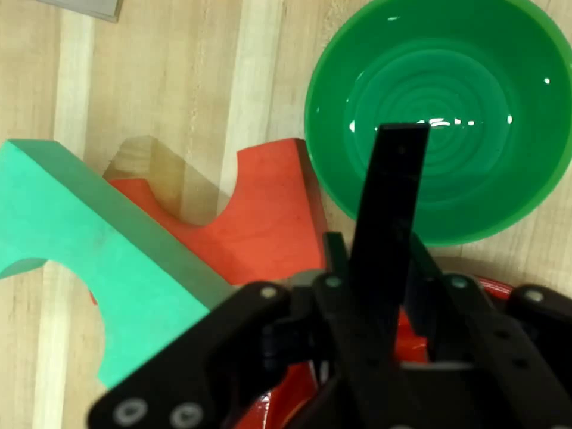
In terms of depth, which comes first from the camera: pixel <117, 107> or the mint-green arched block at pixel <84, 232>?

The mint-green arched block at pixel <84, 232> is closer to the camera.

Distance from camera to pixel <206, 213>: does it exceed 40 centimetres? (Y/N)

N

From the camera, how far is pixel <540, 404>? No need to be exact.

7 centimetres.

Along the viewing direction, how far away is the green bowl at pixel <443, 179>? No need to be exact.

I'd say 24 centimetres.

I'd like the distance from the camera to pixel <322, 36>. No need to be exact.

About 26 centimetres.

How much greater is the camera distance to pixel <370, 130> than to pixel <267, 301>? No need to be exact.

It's 13 centimetres farther away.

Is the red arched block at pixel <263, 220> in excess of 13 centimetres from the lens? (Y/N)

Y

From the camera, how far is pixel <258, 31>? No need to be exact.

Pixel <258, 31> sits about 27 centimetres away.

